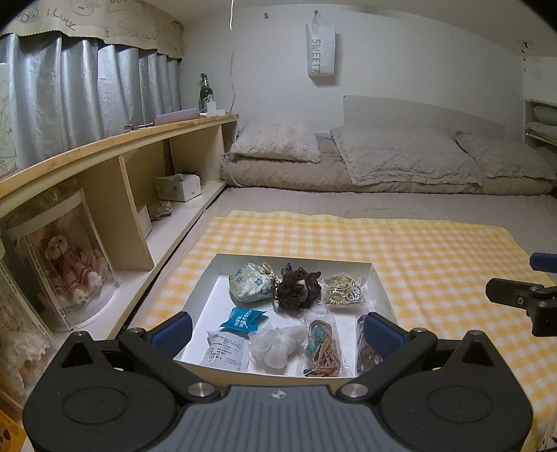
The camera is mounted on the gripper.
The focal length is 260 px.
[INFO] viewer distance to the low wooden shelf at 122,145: 380 millimetres
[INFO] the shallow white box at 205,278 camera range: 459 millimetres
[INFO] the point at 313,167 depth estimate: 1038 millimetres
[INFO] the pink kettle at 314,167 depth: pink kettle not found
